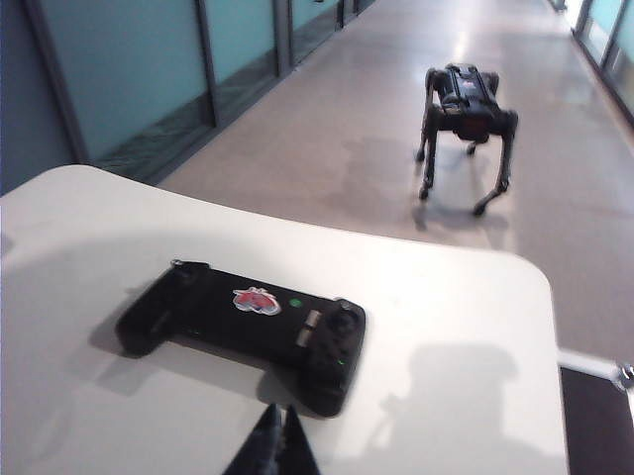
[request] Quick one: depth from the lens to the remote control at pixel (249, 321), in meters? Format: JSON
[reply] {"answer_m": 0.42}
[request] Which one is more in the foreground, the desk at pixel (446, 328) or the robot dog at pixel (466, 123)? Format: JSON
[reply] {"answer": "desk"}
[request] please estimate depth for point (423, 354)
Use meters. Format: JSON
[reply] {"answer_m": 0.43}
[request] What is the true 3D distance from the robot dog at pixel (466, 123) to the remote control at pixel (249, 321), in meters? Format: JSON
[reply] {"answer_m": 1.42}
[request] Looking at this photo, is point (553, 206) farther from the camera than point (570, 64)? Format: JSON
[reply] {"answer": false}
